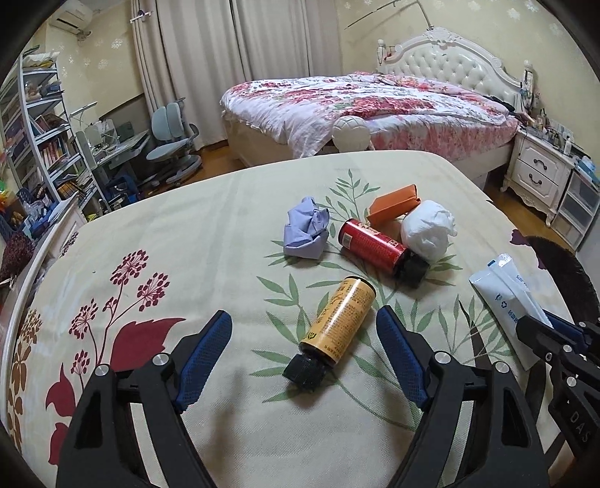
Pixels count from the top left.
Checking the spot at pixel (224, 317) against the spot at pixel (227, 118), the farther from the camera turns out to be the spot at pixel (227, 118).
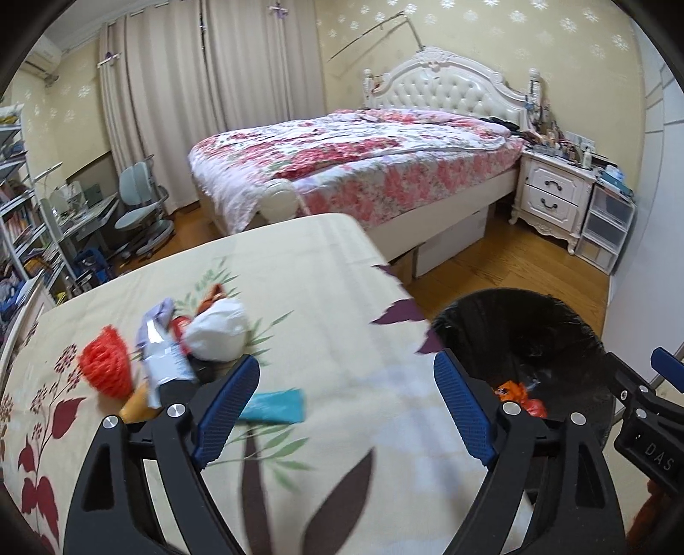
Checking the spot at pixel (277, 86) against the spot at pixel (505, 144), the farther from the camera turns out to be the spot at pixel (277, 86).
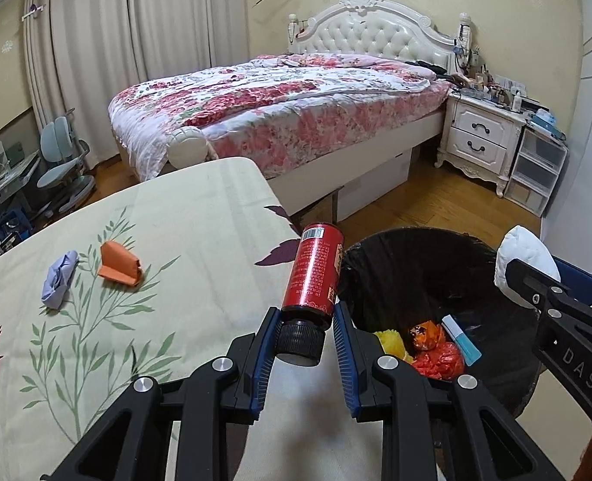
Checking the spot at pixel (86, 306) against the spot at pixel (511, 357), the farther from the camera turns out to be the spot at pixel (511, 357).
